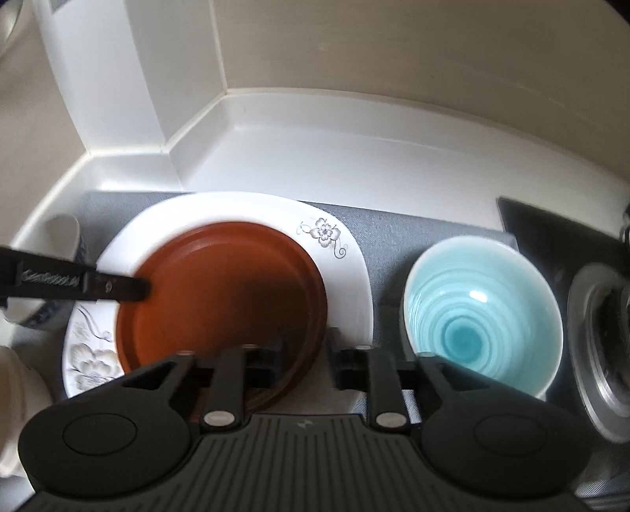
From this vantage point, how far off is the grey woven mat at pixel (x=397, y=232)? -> Depth: 23.5 centimeters.
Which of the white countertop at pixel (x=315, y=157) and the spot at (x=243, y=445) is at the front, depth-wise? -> The spot at (x=243, y=445) is in front.
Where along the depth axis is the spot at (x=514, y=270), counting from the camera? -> Its depth is about 16.9 centimeters.
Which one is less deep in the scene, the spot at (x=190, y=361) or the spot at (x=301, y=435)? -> The spot at (x=301, y=435) is closer to the camera.
